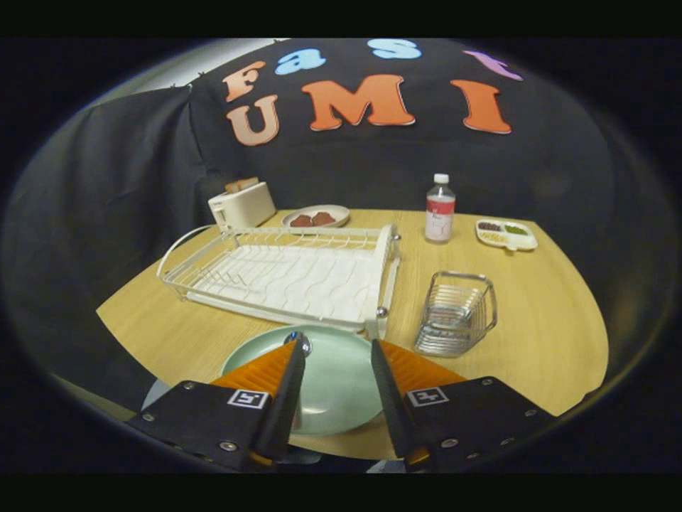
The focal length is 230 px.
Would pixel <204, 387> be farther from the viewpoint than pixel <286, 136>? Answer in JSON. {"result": false}
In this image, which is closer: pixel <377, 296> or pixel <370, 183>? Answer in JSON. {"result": "pixel <377, 296>"}
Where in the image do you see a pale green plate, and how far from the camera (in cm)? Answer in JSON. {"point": [334, 384], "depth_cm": 23.9}
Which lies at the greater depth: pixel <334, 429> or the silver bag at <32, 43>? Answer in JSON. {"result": null}
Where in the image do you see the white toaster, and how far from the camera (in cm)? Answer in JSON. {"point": [241, 205], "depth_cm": 62.1}
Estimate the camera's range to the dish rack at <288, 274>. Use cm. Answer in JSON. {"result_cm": 45.1}
